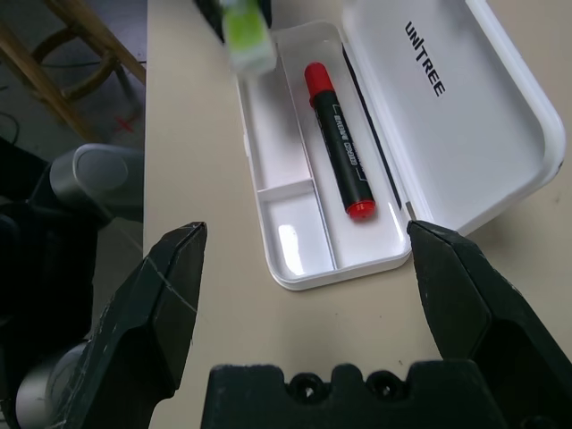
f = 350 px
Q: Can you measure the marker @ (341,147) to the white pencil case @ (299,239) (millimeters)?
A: Around 64mm.
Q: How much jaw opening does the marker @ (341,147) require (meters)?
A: roughly 0.016m
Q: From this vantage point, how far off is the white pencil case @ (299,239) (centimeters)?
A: Approximately 21.6cm.
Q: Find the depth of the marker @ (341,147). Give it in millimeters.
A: Approximately 224mm.
